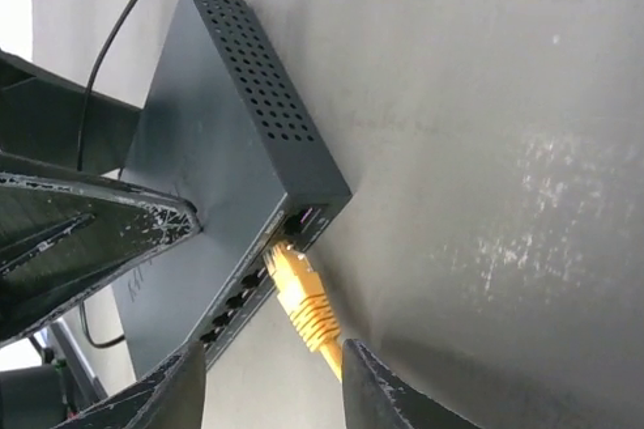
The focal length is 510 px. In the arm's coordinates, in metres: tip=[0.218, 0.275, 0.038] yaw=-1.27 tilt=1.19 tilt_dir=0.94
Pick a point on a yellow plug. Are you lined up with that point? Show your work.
Yellow plug: at (303, 298)
Where the gripper would land if lowered straight down: (313, 345)
Error right in the image ≈ -0.003 m
Error up in the image ≈ 0.014 m
Image right, in the arm's axes = (cos(yaw), sin(yaw)) = (cos(-1.27), sin(-1.27)) = (0.296, -0.955)
Image up, in the arm's axes = (-sin(yaw), cos(yaw)) = (0.955, 0.296)
Move = error right * image right + error up * image up = -0.003 * (0.296, -0.955) + 0.014 * (0.955, 0.296) = (0.012, 0.007) m
Goal = tip + move = (0.218, 0.275) + (0.012, 0.007) = (0.230, 0.282) m
Length of the move = sqrt(0.012^2 + 0.007^2) = 0.014 m
Lined up (within 0.02 m)? 0.014 < 0.02, so yes
